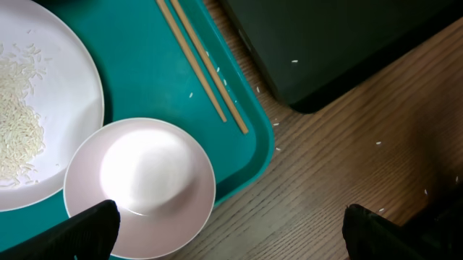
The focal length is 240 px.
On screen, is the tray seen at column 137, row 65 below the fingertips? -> No.
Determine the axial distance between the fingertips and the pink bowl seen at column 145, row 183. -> 11.5 centimetres.
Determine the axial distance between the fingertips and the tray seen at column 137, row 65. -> 16.0 centimetres.
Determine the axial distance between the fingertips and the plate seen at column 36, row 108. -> 12.8 centimetres.
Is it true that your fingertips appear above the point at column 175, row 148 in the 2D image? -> No.
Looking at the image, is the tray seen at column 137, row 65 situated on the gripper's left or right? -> Left.
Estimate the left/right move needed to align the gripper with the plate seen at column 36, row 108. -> Left by 17.8 centimetres.
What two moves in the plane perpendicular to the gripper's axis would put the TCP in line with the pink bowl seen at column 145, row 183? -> Left by 8.6 centimetres, then down by 7.8 centimetres.
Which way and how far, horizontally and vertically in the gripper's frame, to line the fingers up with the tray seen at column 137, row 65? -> Left by 9.1 centimetres, then up by 2.9 centimetres.
